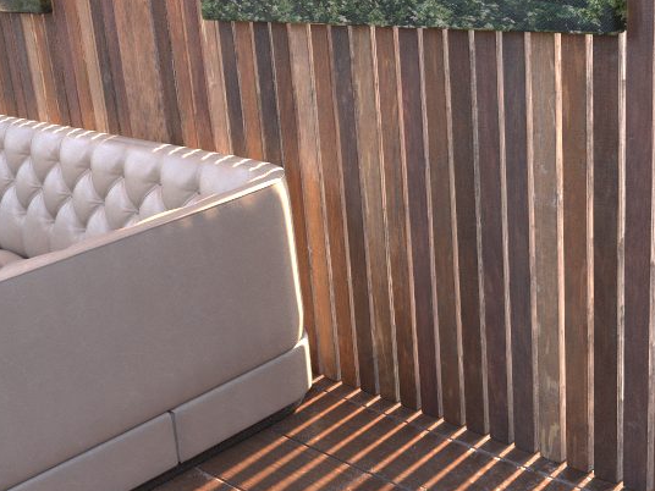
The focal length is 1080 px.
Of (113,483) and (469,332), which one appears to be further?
(469,332)

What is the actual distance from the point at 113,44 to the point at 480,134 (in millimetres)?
1873

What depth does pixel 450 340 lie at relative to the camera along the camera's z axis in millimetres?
3585

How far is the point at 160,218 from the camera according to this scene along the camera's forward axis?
3.31m

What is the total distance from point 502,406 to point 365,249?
70 cm

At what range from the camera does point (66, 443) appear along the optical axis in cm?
314

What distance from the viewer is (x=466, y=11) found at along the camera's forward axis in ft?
10.1

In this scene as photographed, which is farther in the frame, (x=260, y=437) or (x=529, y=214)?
(x=260, y=437)

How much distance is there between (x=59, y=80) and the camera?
4.83m

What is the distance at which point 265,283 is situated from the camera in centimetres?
361

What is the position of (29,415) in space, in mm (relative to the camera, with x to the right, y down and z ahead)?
(-847, 486, 3033)

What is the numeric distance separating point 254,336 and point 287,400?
0.32 metres

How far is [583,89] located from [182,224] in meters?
1.24

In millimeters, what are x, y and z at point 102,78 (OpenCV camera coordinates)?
(-964, -713, 4579)

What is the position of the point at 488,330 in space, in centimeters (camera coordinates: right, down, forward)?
(51, 27, 346)

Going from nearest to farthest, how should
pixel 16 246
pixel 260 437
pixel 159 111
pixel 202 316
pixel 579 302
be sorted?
pixel 579 302 < pixel 202 316 < pixel 260 437 < pixel 159 111 < pixel 16 246

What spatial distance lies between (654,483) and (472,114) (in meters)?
1.19

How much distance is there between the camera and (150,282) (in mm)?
3265

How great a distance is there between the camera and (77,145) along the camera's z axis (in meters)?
4.51

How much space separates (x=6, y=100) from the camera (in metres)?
5.25

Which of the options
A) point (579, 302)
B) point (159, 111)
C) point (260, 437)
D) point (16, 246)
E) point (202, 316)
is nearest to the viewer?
point (579, 302)

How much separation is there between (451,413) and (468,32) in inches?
50.9

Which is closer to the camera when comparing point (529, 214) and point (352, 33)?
point (529, 214)
